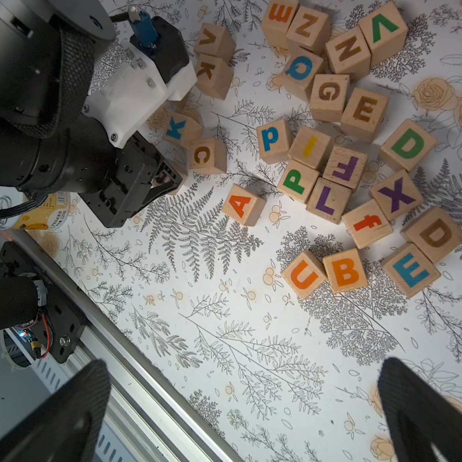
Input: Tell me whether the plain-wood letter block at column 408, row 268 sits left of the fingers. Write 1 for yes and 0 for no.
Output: 0
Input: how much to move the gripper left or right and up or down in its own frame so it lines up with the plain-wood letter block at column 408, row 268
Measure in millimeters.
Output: 128 mm right / 41 mm down
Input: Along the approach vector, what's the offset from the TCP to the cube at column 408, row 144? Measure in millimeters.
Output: 158 mm
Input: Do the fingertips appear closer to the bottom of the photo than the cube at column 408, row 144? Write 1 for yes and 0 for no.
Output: 1
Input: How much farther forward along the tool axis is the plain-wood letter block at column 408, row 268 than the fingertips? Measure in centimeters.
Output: 11.3 cm
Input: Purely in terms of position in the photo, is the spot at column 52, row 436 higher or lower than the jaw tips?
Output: lower
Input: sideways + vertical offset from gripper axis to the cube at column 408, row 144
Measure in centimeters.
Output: 13.1 cm right / 3.7 cm up
